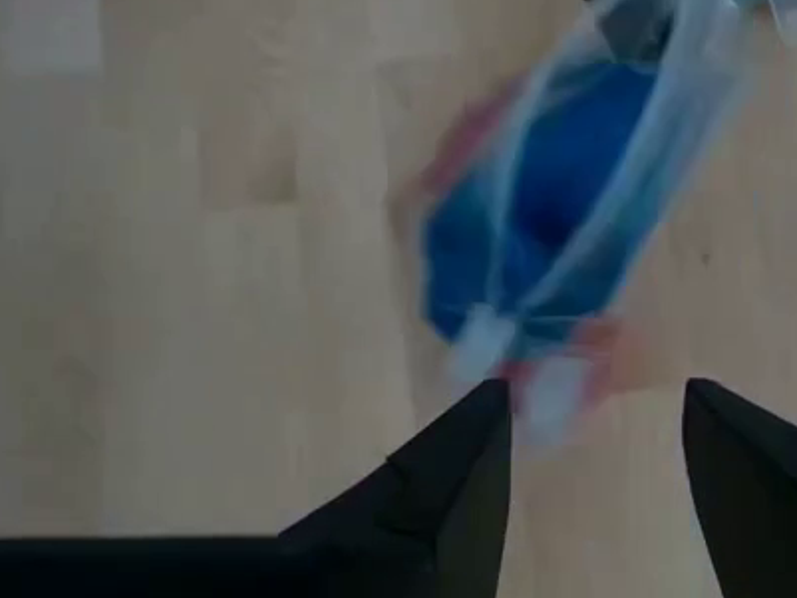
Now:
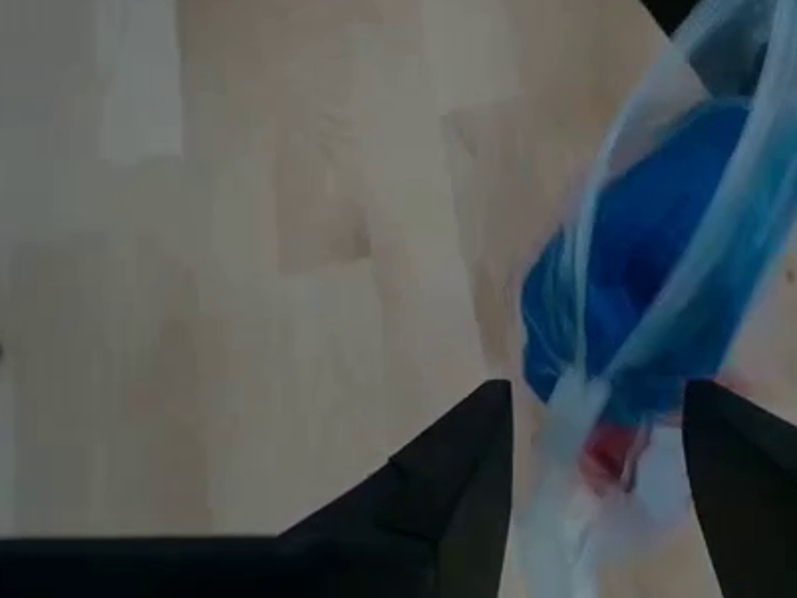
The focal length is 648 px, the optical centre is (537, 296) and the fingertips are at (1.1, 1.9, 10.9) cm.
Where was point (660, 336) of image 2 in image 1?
[565, 276]
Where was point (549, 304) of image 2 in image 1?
[460, 244]
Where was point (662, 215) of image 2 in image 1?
[571, 167]
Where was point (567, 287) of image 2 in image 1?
[482, 227]
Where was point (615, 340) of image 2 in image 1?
[526, 281]
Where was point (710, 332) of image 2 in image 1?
[604, 280]
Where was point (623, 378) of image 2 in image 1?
[529, 315]
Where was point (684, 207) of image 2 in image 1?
[592, 165]
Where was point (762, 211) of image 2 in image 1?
[662, 172]
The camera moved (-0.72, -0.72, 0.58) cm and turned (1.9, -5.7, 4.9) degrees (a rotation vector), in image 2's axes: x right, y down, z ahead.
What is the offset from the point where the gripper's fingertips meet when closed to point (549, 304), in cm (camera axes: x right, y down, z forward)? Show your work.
In image 1: (460, 244)
Lens distortion: small
With the camera's turn undone = (460, 244) rotated by (-1.9, 5.7, -4.9) degrees = (522, 270)
Disparity in y = 270 − 304 = -34 px
Pixels from centre = 270 − 296 = -26 px
Depth = (focal length × move down − pixels from centre × move ahead) / disparity = (648 × (-0.72) − (-26) × 0.58) / (-34) = (-466.56 − (-15.08)) / (-34) = -451.48 / (-34) = 13.3 cm
Right of the camera = (x − centre x) × depth / focal length = (549 − 537) × 13.3 / 648 = 0.2 cm
Down from the camera = (y − centre y) × depth / focal length = (304 − 296) × 13.3 / 648 = 0.2 cm
Offset = (right, down, depth) − fingertips = (0.2, 0.2, 13.3) − (1.1, 1.9, 10.9) = (-0.9, -1.7, 2.4) cm
Would closing now pinch that exact spot? no
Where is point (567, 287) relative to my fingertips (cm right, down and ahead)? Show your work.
In image 1: (482, 227)
Lens distortion: small
With the camera's turn undone = (482, 227) rotated by (-1.9, 5.7, -4.9) degrees = (542, 251)
Disparity in y = 251 − 287 = -36 px
Pixels from centre = 251 − 296 = -45 px
Depth = (focal length × move down − pixels from centre × move ahead) / disparity = (648 × (-0.72) − (-45) × 0.58) / (-36) = (-466.56 − (-26.1)) / (-36) = -440.46 / (-36) = 12.2 cm
Right of the camera = (x − centre x) × depth / focal length = (567 − 537) × 12.2 / 648 = 0.6 cm
Down from the camera = (y − centre y) × depth / focal length = (287 − 296) × 12.2 / 648 = -0.2 cm
Offset = (right, down, depth) − fingertips = (0.6, -0.2, 12.2) − (1.1, 1.9, 10.9) = (-0.5, -2.1, 1.3) cm
Would closing now pinch that exact spot? no
